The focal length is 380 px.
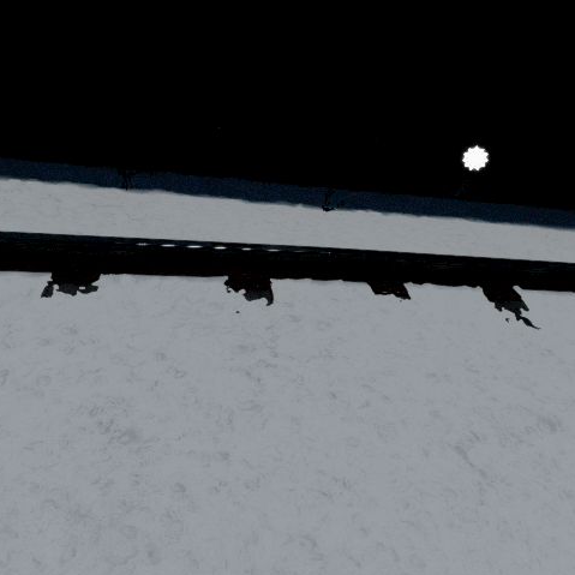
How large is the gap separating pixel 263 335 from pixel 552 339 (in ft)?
5.99

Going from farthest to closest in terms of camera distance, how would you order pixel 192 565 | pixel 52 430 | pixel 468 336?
pixel 468 336, pixel 52 430, pixel 192 565

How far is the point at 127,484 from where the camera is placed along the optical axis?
1.39m

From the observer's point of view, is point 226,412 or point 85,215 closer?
point 226,412

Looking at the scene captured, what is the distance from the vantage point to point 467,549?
4.62 feet

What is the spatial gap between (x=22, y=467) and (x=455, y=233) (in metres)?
3.38

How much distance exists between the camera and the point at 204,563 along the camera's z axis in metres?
1.23

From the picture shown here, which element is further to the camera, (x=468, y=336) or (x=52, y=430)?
(x=468, y=336)

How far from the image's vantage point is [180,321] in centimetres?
204

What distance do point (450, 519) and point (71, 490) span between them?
1340mm

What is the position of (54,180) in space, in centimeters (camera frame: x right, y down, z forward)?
(-199, -92, 317)

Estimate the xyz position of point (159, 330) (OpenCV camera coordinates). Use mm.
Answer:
(-654, 213, 1956)

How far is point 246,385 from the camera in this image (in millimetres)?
1786

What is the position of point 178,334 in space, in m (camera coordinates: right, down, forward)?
(-0.56, 0.23, 1.97)

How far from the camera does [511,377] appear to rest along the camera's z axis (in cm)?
212

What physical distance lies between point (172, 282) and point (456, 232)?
2558mm

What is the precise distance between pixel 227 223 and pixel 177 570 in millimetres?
2118

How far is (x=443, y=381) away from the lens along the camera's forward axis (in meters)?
2.04

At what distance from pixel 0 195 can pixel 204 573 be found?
2822mm

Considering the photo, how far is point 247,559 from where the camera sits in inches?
49.9

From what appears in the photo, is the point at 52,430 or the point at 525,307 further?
the point at 525,307

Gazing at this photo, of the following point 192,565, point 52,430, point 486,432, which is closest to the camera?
point 192,565

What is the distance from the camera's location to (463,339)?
230 cm
